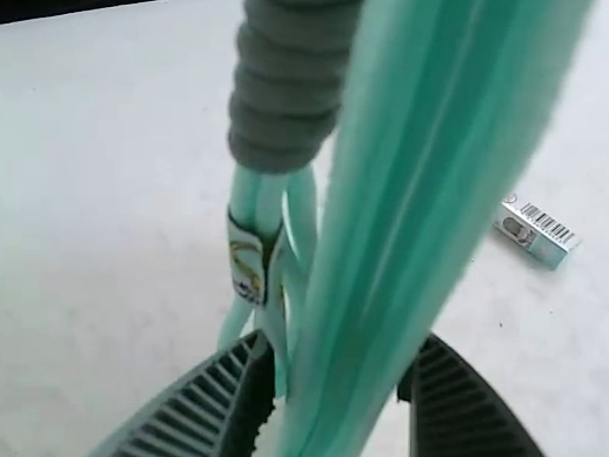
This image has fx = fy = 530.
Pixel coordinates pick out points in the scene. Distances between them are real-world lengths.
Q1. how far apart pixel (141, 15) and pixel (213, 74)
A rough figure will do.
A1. 91 millimetres

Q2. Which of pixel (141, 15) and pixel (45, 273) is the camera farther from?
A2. Pixel (141, 15)

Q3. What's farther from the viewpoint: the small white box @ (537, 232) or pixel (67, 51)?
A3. Pixel (67, 51)

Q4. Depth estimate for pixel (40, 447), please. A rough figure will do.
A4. 206 millimetres

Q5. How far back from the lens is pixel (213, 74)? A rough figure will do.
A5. 349 millimetres

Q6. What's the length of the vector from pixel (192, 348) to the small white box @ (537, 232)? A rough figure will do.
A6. 176 millimetres

